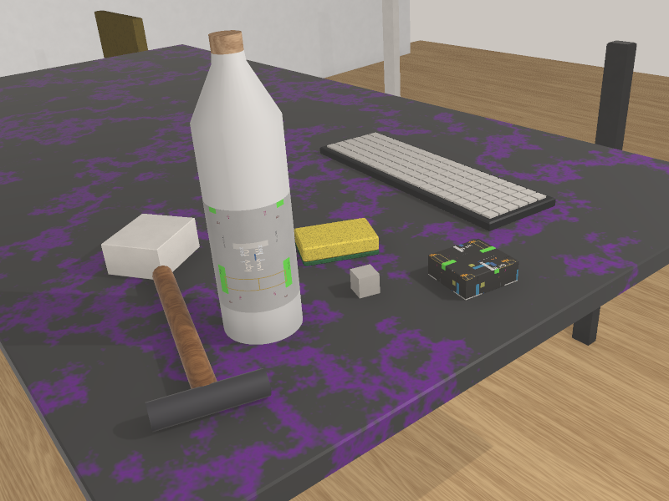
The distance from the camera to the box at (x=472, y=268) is 77 cm.
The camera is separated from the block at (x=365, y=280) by 77 cm.
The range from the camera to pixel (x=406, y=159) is 114 cm.
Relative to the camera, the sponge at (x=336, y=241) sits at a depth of 86 cm.
